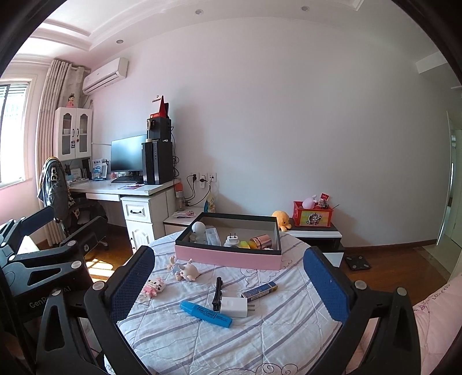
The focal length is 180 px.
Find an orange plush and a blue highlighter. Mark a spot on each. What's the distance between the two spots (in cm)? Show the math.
Orange plush: at (283, 215), depth ≈ 135.2 cm
Blue highlighter: at (212, 317), depth ≈ 26.5 cm
Gap across the image ≈ 46.9 cm
Depth gap = 135.2 − 26.5 = 108.7 cm
Straight-line distance = √(gap across the image² + depth gap²) = √(46.9² + 108.7²) = 118.4 cm
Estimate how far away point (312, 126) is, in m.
1.392
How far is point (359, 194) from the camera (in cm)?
142.9
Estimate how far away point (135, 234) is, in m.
1.352
